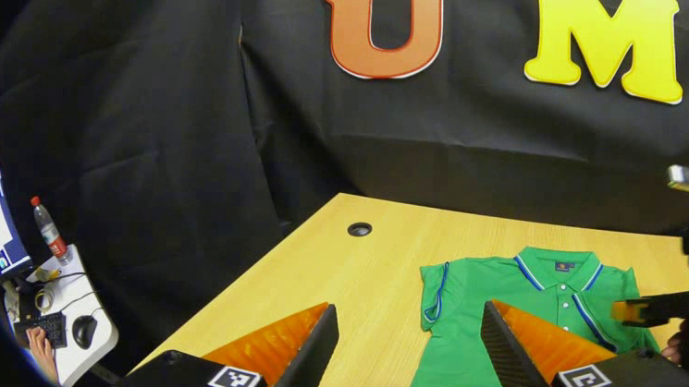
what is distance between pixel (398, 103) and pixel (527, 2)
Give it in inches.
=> Around 15 in.
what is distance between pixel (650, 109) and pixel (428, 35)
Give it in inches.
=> Around 20 in.
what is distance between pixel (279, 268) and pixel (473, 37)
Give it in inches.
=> Around 25 in.
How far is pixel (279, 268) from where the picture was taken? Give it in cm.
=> Somewhere near 53 cm.
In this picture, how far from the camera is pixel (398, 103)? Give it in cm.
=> 60 cm.
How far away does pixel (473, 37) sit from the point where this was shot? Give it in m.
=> That's 0.47 m.
